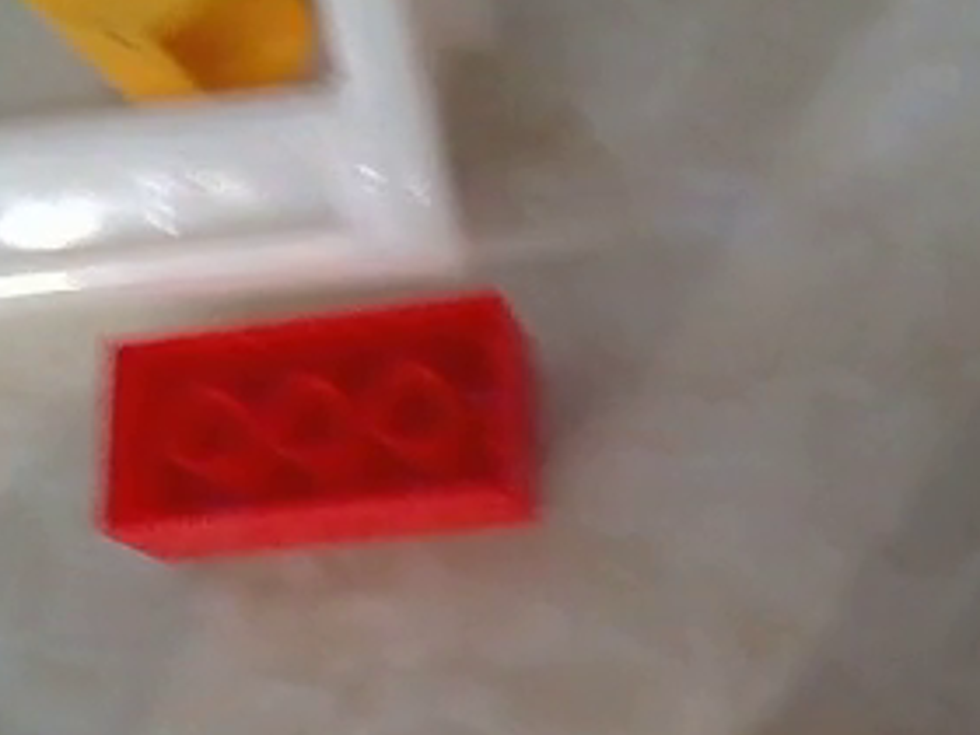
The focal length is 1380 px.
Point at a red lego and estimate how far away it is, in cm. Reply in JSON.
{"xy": [369, 421], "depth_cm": 20.6}
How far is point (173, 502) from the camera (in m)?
0.21
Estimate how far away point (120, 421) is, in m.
0.21
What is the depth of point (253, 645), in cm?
22.3
